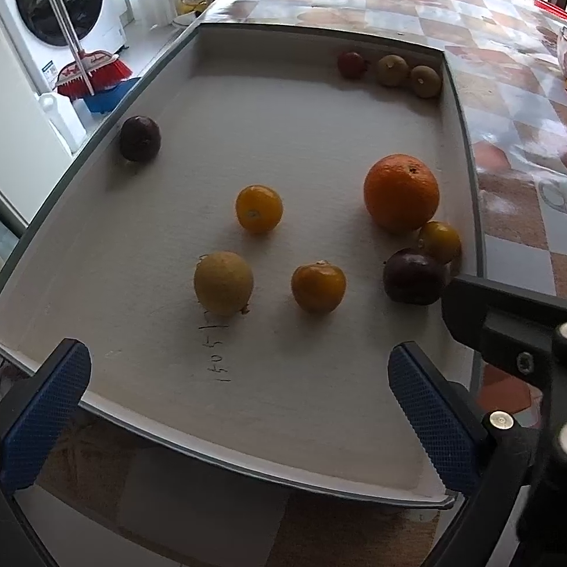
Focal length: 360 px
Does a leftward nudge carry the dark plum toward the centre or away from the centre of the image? Toward the centre
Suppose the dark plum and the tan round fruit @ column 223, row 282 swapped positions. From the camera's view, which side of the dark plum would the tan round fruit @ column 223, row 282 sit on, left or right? Right
